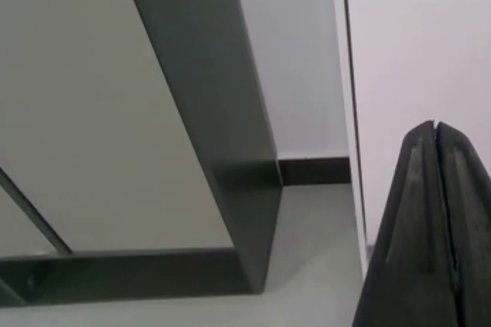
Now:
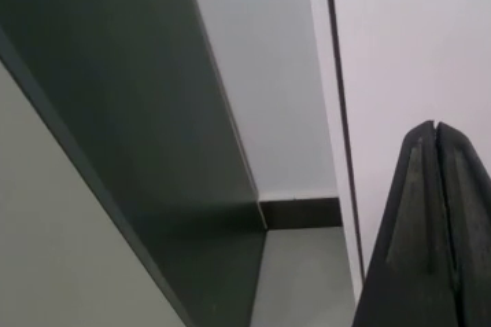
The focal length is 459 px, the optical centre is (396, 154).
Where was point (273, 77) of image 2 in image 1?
[295, 56]
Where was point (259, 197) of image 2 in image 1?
[278, 156]
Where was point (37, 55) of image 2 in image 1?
[163, 27]
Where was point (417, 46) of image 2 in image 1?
[400, 22]
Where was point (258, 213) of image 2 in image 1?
[276, 170]
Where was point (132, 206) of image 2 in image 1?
[205, 136]
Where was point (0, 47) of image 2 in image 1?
[148, 20]
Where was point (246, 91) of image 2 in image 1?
[273, 67]
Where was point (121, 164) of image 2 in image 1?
[199, 105]
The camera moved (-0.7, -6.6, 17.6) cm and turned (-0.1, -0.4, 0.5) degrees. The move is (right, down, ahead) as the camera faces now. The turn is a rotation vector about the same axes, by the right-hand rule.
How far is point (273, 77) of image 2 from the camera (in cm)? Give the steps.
Same point in image 1: (295, 56)
Lens distortion: small
Corrected for the turn = (295, 56) rotated by (0.1, 0.4, -0.5) degrees = (297, 56)
Parallax in x = 297 - 273 = 24 px
Pixels from centre = 297 - 396 = -99 px
Depth = (focal length × move right - pixels from centre × move ahead) / parallax = (459 × (-0.7) - (-99) × 17.6) / 24 = (-321.3 - (-1742.4)) / 24 = 1421.1 / 24 = 59.2 cm
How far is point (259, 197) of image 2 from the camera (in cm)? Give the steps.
Same point in image 1: (278, 156)
Lens distortion: small
Corrected for the turn = (278, 156) rotated by (0.1, 0.4, -0.5) degrees = (281, 156)
Parallax in y = 156 - 197 = -41 px
Pixels from centre = 156 - 154 = 2 px
Depth = (focal length × move down - pixels from centre × move ahead) / parallax = (459 × (-6.6) - 2 × 17.6) / (-41) = (-3029.4 - 35.2) / (-41) = -3064.6 / (-41) = 74.7 cm
